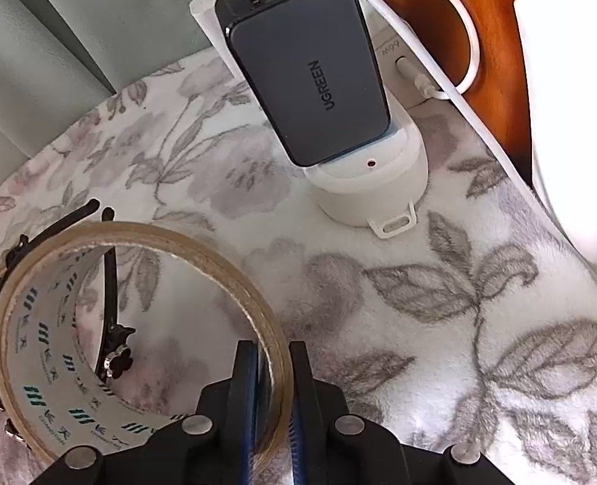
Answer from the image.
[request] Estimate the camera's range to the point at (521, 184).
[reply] 11.7 centimetres
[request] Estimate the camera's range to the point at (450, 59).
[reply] 14.2 centimetres
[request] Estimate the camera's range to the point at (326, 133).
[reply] 13.1 centimetres
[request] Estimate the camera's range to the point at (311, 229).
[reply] 16.3 centimetres
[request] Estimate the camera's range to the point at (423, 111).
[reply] 17.4 centimetres
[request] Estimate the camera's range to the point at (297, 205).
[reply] 17.1 centimetres
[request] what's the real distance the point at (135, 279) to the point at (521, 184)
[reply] 18.3 centimetres
